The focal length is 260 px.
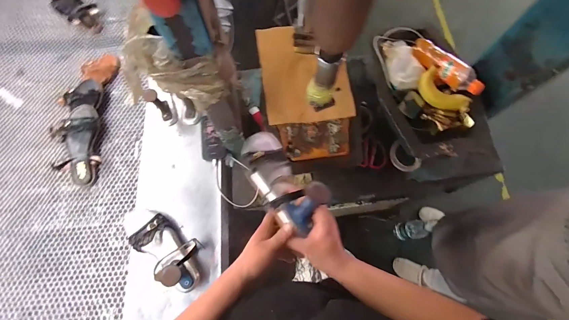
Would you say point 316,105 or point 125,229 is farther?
point 125,229

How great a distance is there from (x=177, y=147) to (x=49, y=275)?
486 mm

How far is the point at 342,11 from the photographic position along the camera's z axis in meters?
0.31

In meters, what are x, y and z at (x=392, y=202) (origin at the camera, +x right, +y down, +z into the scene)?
(0.436, 0.172, 1.042)

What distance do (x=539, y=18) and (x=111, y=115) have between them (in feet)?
3.98

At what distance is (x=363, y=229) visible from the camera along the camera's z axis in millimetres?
1446

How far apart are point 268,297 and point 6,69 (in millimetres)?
1271

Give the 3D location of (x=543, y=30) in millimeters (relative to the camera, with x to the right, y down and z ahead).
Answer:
(598, -299, 596)

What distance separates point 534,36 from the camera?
0.62 metres

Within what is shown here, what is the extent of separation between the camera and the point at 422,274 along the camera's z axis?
1358mm

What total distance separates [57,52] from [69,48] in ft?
0.15

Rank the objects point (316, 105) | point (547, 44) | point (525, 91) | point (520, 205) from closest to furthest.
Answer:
point (316, 105)
point (547, 44)
point (525, 91)
point (520, 205)

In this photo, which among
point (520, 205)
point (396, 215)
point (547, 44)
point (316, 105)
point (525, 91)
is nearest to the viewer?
point (316, 105)

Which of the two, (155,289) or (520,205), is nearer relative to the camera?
(155,289)

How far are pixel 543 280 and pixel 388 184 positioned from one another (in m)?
0.42

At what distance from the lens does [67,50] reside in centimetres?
102.5

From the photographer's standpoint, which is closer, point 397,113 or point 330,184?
point 397,113

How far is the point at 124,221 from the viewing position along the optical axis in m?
0.73

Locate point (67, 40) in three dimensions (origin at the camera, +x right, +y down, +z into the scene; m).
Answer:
(-0.858, -0.475, 1.023)

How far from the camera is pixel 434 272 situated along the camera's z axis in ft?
4.38

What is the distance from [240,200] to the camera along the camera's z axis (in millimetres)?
801

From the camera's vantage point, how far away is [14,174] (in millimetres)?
842

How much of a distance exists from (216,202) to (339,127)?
15.93 inches
